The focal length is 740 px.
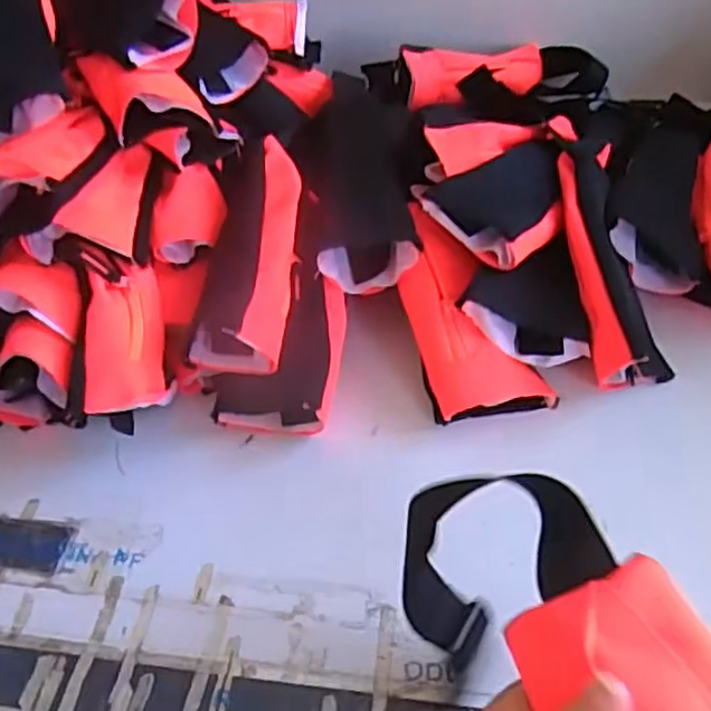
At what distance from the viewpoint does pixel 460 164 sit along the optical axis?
66.5 centimetres

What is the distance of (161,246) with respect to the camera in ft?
2.088

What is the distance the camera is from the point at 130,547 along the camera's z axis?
1.844 ft

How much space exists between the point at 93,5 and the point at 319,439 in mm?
429

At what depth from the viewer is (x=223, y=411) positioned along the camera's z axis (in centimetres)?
62.4

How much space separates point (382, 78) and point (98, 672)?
0.677 meters

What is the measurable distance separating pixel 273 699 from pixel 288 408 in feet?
0.763

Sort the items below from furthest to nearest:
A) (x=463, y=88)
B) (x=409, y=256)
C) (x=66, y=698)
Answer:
(x=463, y=88) > (x=409, y=256) > (x=66, y=698)

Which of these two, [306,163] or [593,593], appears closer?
[593,593]

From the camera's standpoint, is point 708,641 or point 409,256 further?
point 409,256

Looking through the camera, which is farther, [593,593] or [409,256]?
[409,256]

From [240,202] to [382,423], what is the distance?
233mm

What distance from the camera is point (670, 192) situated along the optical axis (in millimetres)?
715

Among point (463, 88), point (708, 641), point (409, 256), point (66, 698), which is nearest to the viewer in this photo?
point (708, 641)

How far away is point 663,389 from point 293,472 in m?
0.320

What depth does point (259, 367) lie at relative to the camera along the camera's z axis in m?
0.596

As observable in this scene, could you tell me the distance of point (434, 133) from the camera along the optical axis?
67.7cm

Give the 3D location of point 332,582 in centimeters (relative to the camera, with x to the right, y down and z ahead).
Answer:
(-1.7, 16.5, 53.7)

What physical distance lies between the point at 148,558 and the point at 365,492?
0.565 feet

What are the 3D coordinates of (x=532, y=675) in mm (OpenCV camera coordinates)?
(77, 139, 321)

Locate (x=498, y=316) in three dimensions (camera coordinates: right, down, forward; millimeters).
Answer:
(120, -33, 625)

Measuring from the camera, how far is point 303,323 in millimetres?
630

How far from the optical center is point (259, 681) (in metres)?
0.487
